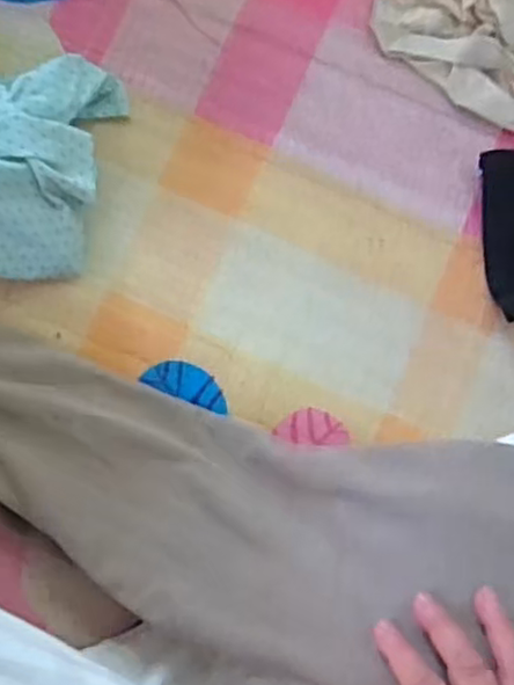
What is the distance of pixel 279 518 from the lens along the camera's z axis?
492mm

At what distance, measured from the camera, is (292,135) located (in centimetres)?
65.5

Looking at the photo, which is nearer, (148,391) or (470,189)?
(148,391)

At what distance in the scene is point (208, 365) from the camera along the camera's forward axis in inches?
23.81

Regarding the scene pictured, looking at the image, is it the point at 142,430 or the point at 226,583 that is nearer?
the point at 226,583

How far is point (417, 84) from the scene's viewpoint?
674mm

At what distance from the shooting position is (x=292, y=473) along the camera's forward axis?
504mm

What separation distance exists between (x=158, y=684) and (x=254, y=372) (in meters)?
0.238

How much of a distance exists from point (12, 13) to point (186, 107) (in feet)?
0.526

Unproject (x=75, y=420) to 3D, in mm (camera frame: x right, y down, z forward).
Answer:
(-127, 55, 535)

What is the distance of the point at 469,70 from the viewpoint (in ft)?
2.216

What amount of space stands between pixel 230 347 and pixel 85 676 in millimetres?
272

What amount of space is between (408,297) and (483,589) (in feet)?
0.890

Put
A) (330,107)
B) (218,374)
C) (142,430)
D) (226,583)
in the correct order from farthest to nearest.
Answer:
1. (330,107)
2. (218,374)
3. (142,430)
4. (226,583)

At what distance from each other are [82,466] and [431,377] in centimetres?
27.9

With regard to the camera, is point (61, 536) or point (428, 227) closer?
point (61, 536)

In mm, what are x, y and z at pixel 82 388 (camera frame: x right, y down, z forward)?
(-124, 34, 547)

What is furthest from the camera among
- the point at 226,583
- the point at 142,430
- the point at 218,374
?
the point at 218,374

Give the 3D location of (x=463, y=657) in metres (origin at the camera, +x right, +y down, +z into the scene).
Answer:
(0.104, 0.161, 0.396)

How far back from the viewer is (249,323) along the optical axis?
618mm

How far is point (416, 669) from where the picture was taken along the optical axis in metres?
0.399

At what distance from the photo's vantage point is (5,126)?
1.818ft

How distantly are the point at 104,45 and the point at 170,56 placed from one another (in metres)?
0.054
